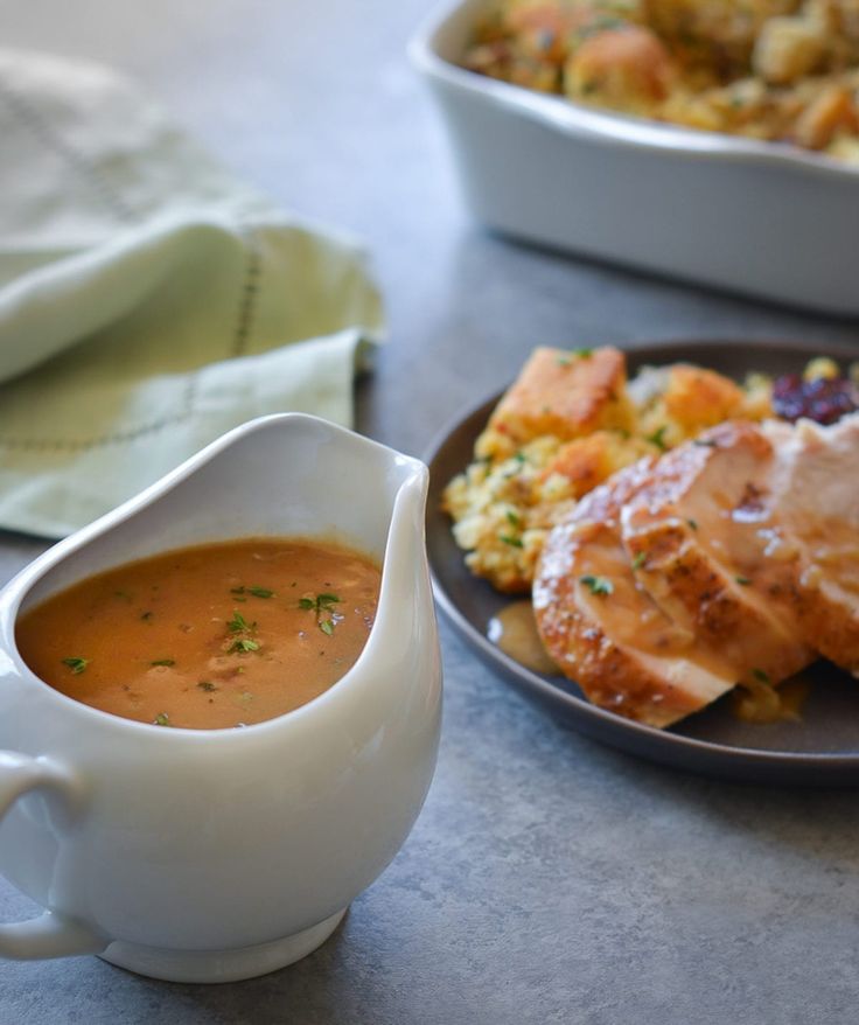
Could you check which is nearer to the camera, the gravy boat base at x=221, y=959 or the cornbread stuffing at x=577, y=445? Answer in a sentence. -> Of the gravy boat base at x=221, y=959 and the cornbread stuffing at x=577, y=445, the camera is closer to the gravy boat base.
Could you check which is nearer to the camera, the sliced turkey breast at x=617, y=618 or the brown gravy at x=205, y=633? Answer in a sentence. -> Of the sliced turkey breast at x=617, y=618 and the brown gravy at x=205, y=633, the camera is closer to the brown gravy.
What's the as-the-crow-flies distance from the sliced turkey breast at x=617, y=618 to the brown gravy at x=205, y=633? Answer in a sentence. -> As the crow flies, the sliced turkey breast at x=617, y=618 to the brown gravy at x=205, y=633 is 16.8 cm.
